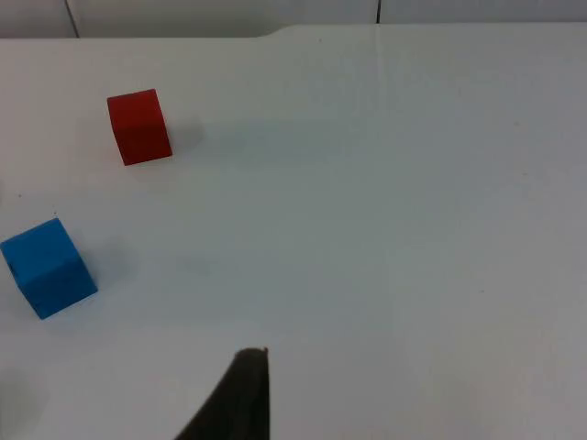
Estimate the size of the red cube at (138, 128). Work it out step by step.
Real size: about 6.7 cm
Opposite edges: (130, 94), (147, 160)
Size in the image = sqrt((147 - 130)^2 + (160 - 94)^2) = 68 px
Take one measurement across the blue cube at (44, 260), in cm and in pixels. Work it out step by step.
Real size: about 6.8 cm
Opposite edges: (29, 230), (67, 306)
Size in the image = sqrt((67 - 29)^2 + (306 - 230)^2) = 85 px
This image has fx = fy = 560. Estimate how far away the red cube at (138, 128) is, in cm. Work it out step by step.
Depth = focal length * real size / size in the image = 560 * 6.7 / 68 = 55.2 cm
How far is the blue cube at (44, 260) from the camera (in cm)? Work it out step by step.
Depth = focal length * real size / size in the image = 560 * 6.8 / 85 = 44.8 cm
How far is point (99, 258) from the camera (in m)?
0.493
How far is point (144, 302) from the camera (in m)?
0.462
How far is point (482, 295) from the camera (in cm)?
45.7
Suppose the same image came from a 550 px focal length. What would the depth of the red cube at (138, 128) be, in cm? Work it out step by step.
Depth = focal length * real size / size in the image = 550 * 6.7 / 68 = 54.2 cm
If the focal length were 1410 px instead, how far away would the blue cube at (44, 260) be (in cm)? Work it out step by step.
Depth = focal length * real size / size in the image = 1410 * 6.8 / 85 = 112.8 cm
